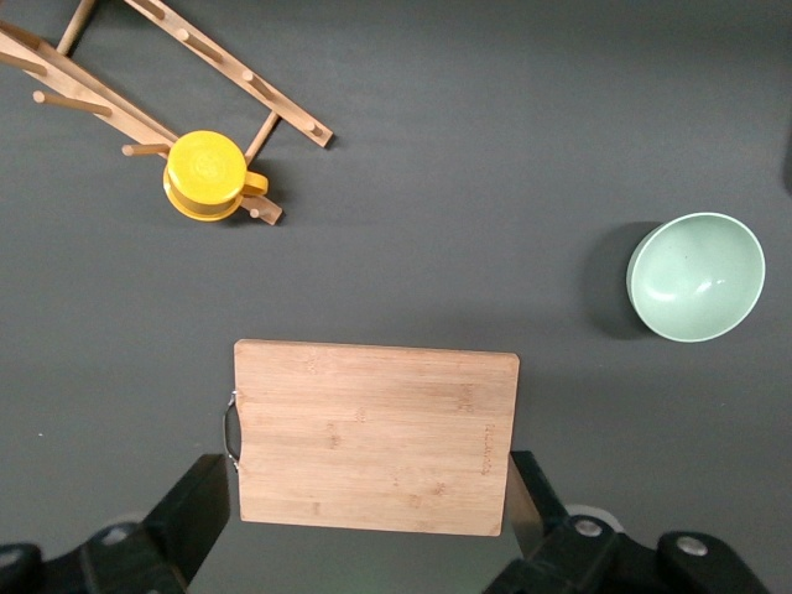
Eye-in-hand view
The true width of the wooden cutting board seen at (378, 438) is 32.2cm.
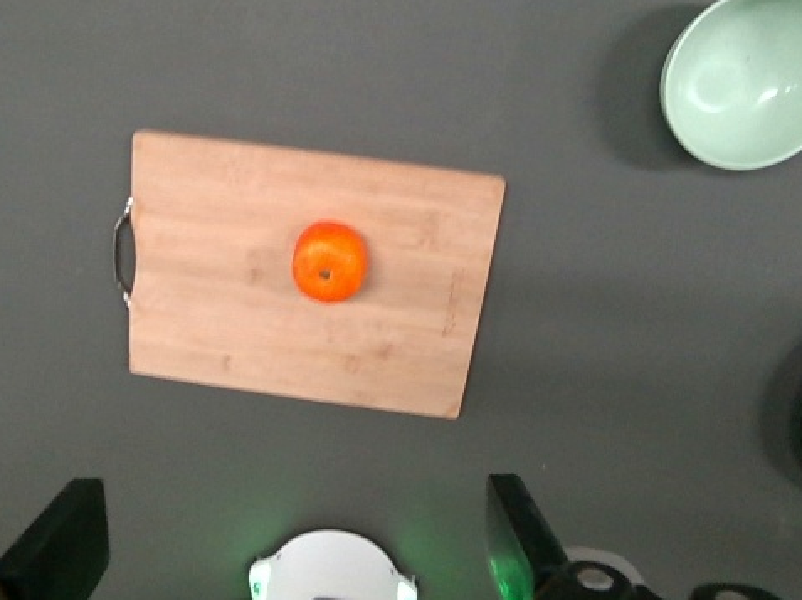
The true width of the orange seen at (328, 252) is 6.2cm.
